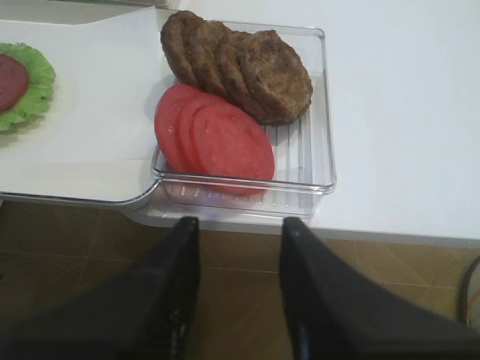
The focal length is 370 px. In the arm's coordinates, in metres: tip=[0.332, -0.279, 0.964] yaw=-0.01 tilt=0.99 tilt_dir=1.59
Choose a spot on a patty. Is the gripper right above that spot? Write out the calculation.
Patty: at (277, 79)
Spot straight below the gripper: (246, 349)
Error right in the picture: about 0.030 m
Error up in the picture: about 0.216 m
Picture right, in the arm's axes = (cos(yaw), sin(yaw)) = (cos(-0.01), sin(-0.01)) = (1.000, -0.010)
Picture up, in the arm's axes = (-sin(yaw), cos(yaw)) = (0.010, 1.000)
Move = error right * picture right + error up * picture up = 0.030 * (1.000, -0.010) + 0.216 * (0.010, 1.000) = (0.032, 0.216) m
Goal = tip + move = (0.332, -0.279) + (0.032, 0.216) = (0.364, -0.063) m
Length of the move = sqrt(0.032^2 + 0.216^2) = 0.218 m
Lined up (within 0.02 m)? 0.218 >= 0.02, so no
